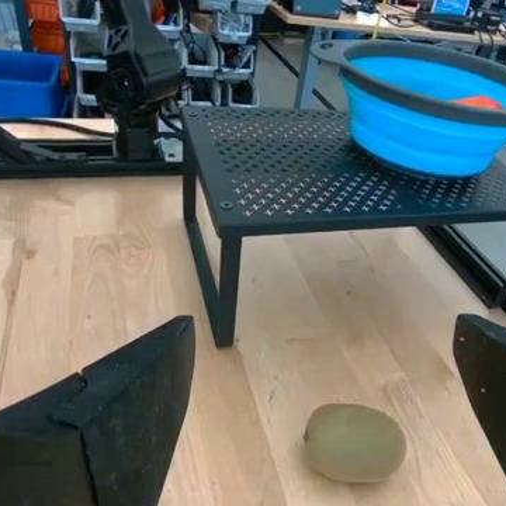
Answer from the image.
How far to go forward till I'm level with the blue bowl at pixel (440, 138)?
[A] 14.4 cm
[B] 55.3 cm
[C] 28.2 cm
C
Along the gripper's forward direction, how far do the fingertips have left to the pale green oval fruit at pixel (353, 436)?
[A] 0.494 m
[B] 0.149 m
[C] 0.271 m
B
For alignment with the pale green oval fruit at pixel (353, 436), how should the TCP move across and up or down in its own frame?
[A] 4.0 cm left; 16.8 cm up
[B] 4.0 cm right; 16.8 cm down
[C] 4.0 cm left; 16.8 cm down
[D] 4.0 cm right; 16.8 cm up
B
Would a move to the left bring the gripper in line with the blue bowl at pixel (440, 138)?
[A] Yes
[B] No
B
